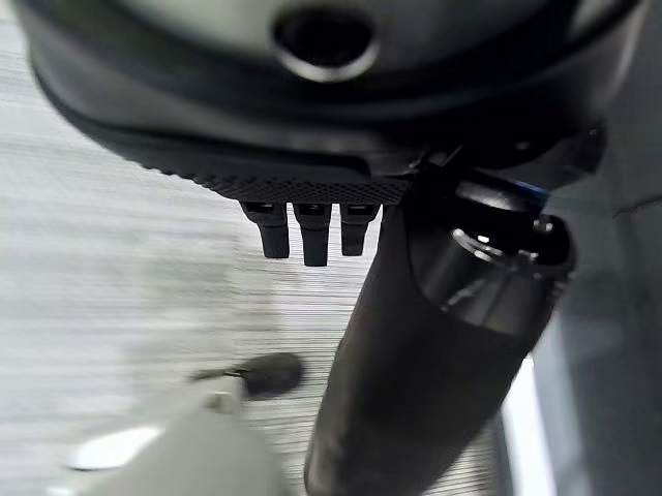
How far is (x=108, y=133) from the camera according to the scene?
0.060 metres

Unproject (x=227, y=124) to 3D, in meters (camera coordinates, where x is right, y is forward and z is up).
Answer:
(-0.021, 0.055, 0.024)

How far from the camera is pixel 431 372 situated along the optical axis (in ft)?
0.198

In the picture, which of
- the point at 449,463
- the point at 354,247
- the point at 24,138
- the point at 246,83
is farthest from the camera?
the point at 24,138

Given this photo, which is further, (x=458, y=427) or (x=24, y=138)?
(x=24, y=138)

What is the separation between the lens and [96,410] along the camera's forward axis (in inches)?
18.16

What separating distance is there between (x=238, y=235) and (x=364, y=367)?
54.4 centimetres

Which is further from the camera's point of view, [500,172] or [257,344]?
[257,344]

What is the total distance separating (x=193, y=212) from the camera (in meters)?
0.557

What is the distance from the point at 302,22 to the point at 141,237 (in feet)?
1.939

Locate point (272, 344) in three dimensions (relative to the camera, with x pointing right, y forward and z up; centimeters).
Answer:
(-13.0, 54.5, -14.8)

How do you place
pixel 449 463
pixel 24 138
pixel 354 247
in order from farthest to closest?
pixel 24 138, pixel 354 247, pixel 449 463

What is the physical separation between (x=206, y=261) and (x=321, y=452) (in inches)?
20.45

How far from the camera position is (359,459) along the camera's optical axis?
0.076 m

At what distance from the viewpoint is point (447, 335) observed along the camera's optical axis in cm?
5.7

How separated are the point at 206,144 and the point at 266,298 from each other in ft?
1.709

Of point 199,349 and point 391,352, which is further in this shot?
point 199,349

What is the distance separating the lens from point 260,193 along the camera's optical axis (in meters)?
0.085

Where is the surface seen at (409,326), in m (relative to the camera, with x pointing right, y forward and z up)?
(0.012, 0.060, -0.013)

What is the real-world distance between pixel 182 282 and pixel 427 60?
22.30 inches

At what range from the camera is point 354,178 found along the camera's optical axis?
6.9 cm

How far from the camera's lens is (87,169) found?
52.4cm

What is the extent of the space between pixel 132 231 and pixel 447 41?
1.998ft
